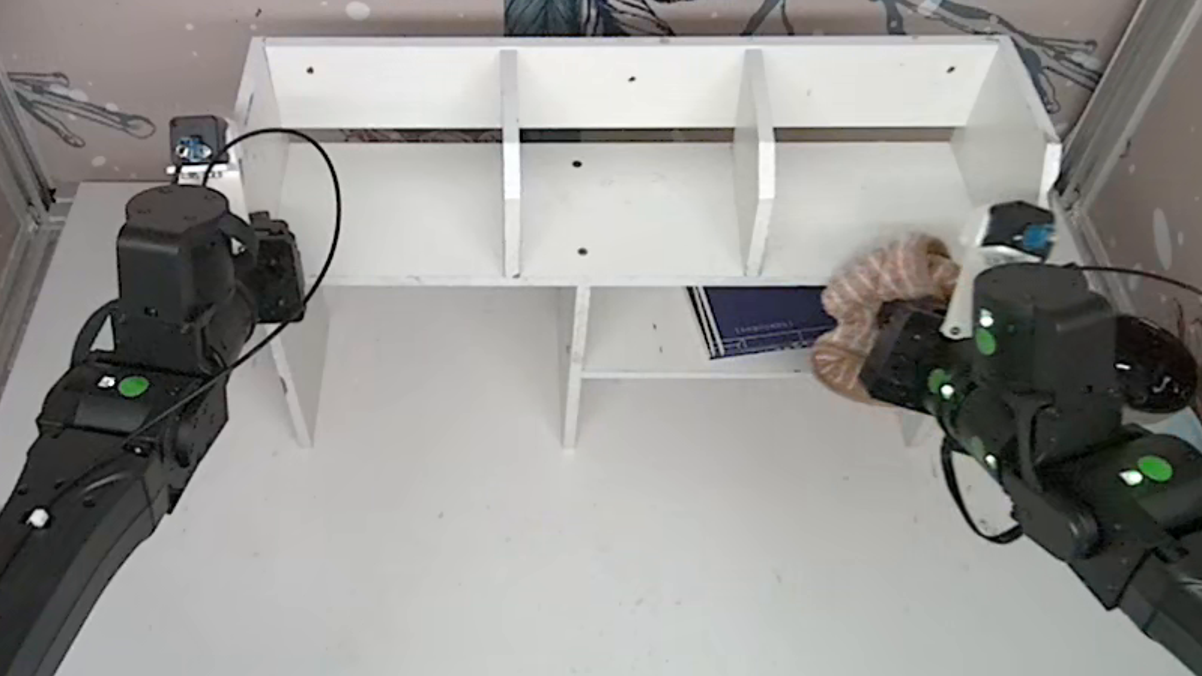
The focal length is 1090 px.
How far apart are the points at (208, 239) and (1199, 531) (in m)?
0.52
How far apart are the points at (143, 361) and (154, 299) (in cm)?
4.1
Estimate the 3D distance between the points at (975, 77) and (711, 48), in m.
0.21
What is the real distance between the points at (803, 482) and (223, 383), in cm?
57.6
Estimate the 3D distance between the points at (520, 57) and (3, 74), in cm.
62.6
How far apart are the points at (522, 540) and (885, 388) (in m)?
0.38
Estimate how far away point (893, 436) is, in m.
1.03
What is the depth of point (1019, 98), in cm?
79.8
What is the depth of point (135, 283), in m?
0.60
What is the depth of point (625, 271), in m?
0.83
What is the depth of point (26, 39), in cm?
111.4
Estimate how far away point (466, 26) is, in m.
1.16
